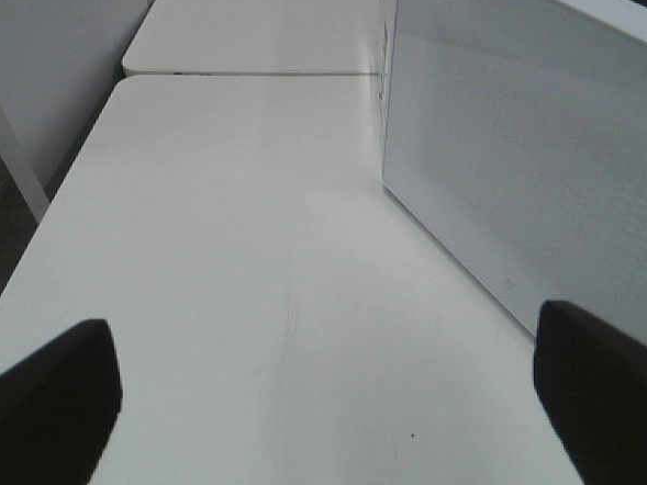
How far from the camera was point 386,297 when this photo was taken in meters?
0.481

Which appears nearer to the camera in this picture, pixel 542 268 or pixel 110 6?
pixel 542 268

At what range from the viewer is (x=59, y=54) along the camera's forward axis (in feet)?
2.063

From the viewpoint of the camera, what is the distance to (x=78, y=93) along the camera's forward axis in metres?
0.678

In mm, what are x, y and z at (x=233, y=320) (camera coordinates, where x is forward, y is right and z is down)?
(469, -77, 67)

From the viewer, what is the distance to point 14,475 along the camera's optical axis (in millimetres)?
86

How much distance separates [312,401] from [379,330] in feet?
0.270

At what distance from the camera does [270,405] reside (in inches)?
16.44

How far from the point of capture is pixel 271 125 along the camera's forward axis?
25.81 inches

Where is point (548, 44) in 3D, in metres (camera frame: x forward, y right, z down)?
(0.310, 0.130, -0.115)

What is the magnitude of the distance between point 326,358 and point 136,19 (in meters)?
0.654

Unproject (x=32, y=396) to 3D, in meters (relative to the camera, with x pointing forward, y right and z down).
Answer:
(0.091, -0.047, 0.025)

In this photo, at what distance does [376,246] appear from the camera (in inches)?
20.50

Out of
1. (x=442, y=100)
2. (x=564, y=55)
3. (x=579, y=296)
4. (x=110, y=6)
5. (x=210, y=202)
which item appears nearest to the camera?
(x=564, y=55)

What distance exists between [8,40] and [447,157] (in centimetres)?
44.4

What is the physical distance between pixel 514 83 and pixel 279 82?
17.09 inches

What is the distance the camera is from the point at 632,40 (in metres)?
0.264

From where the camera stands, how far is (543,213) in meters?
0.369

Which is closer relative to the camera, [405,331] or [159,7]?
[405,331]

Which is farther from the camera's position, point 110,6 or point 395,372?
point 110,6

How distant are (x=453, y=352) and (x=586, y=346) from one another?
0.353 metres

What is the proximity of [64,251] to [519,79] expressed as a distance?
16.94 inches

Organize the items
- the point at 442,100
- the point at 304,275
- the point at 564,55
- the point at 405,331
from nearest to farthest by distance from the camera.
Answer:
1. the point at 564,55
2. the point at 442,100
3. the point at 405,331
4. the point at 304,275
